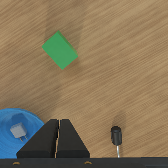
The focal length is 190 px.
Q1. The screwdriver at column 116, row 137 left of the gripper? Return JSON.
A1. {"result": false}

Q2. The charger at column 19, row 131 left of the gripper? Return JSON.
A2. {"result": true}

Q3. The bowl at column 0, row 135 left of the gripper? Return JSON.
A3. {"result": true}

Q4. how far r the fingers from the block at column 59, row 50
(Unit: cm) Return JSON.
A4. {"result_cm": 21.0}

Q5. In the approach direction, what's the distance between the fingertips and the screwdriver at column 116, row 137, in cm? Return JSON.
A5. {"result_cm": 22.7}

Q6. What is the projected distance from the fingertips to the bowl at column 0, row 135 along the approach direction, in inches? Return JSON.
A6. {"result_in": 9.3}

